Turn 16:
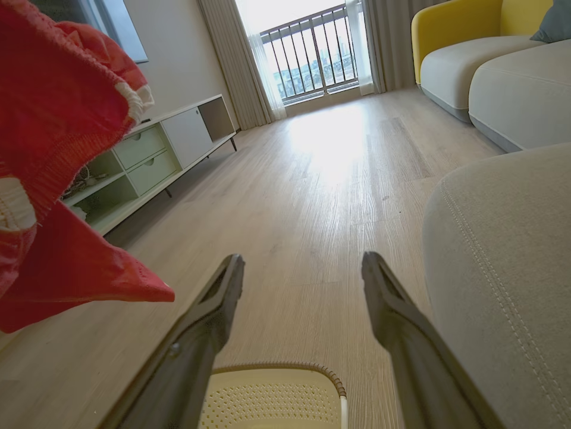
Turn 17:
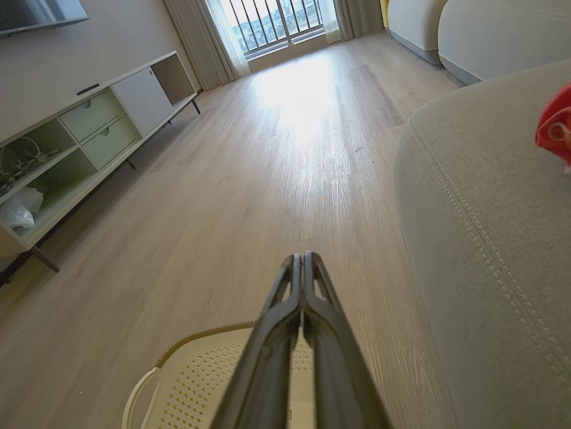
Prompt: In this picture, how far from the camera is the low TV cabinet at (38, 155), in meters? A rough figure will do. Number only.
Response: 1.4

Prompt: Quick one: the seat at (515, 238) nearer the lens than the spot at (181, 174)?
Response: Yes.

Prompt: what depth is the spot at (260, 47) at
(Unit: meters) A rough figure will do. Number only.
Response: 3.3

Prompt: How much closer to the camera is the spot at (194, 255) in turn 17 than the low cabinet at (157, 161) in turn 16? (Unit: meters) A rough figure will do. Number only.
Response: 0.8

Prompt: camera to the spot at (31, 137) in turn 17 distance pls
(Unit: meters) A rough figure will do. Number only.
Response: 1.4

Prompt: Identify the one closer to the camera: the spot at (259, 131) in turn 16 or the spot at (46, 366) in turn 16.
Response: spot at (46, 366) in turn 16

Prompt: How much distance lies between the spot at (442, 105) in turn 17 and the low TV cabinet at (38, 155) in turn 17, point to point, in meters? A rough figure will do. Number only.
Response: 1.7

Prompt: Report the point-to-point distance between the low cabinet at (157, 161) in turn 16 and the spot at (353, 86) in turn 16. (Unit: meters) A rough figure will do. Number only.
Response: 2.5

